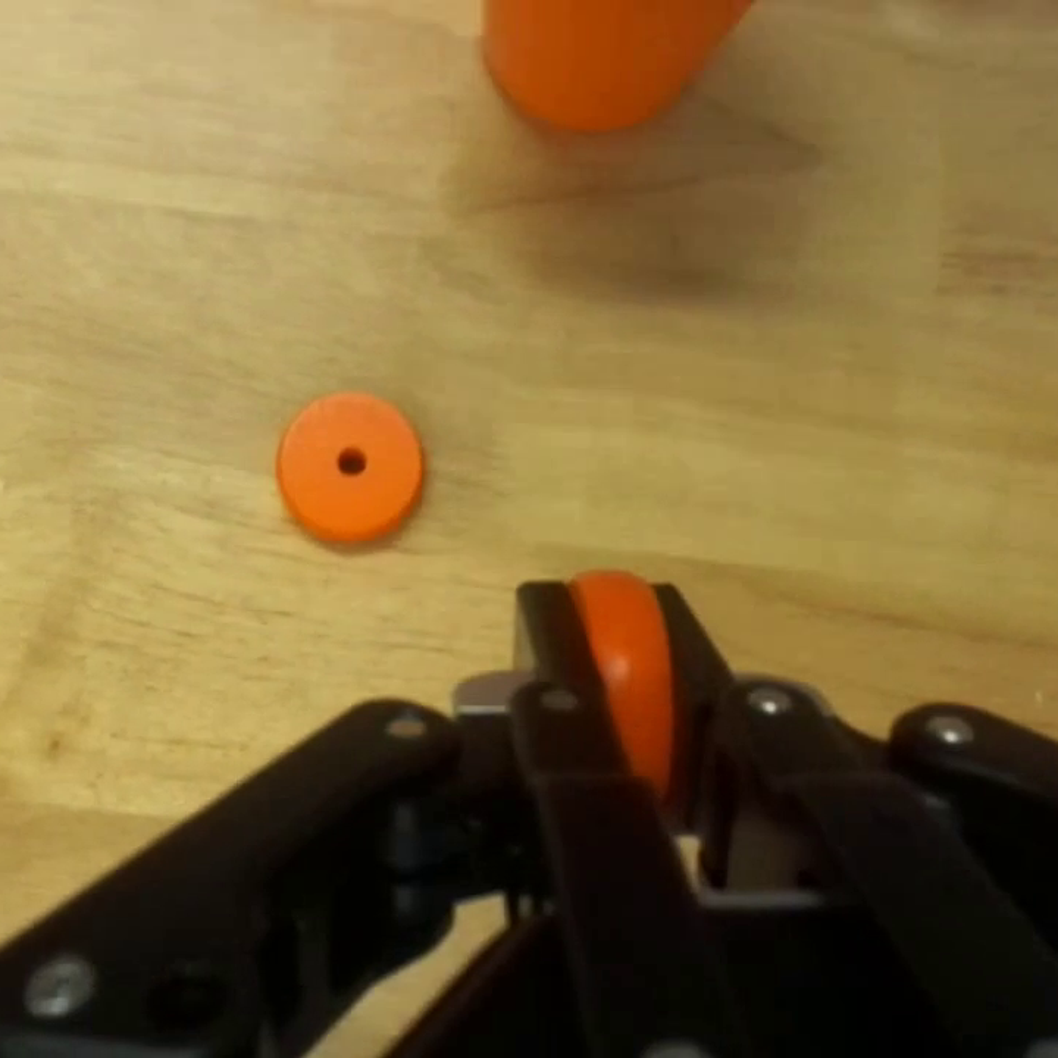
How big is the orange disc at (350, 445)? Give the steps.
Real span ~ 3.7 cm
Opposite edges: (350, 393), (350, 541)
Span in pixels = 541 - 393 = 148 px
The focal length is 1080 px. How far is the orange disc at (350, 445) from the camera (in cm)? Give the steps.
Distance from the camera = focal length * real span / span in pixels = 1080 * 3.7 / 148 = 27.0 cm
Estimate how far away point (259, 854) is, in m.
0.099
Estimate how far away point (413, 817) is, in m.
0.116
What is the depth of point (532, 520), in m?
0.273
